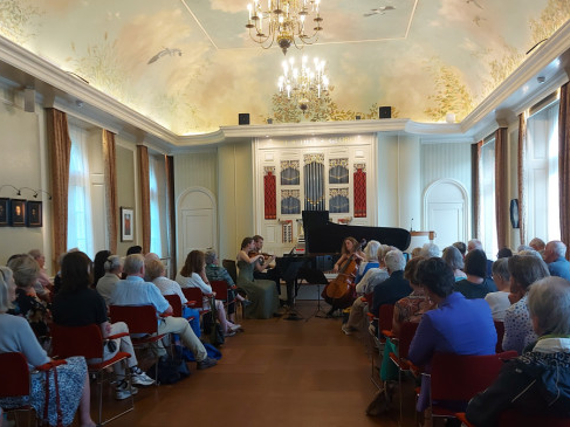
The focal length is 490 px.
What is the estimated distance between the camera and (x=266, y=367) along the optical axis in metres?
5.57

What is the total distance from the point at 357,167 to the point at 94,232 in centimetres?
658

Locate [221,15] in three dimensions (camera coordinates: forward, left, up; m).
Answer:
(10.88, 1.42, 4.42)

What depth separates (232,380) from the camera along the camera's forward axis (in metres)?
5.10

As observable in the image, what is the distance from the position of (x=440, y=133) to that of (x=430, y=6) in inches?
138

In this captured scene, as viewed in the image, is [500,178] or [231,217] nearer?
[500,178]

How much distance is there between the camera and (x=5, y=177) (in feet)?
24.9

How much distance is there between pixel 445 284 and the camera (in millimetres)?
3054

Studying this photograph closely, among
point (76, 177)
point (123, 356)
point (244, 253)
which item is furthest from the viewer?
point (76, 177)

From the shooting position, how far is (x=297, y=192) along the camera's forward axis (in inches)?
505

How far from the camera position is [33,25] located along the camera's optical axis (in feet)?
24.8

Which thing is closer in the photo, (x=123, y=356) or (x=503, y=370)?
(x=503, y=370)

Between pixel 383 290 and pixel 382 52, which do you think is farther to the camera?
pixel 382 52

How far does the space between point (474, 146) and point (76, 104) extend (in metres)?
10.0

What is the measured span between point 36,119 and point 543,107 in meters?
8.98

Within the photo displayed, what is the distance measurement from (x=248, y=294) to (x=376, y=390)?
4186 millimetres

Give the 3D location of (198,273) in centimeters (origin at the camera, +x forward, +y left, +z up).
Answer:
(655, 117, -81)

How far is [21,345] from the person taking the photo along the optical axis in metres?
3.11

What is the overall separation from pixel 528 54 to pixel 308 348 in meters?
6.58

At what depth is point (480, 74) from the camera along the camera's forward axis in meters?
11.2

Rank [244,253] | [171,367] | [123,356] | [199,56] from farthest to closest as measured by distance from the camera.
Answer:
[199,56]
[244,253]
[171,367]
[123,356]

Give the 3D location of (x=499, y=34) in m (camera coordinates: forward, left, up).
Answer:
(9.46, -4.14, 3.46)

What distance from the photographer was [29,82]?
25.3 ft
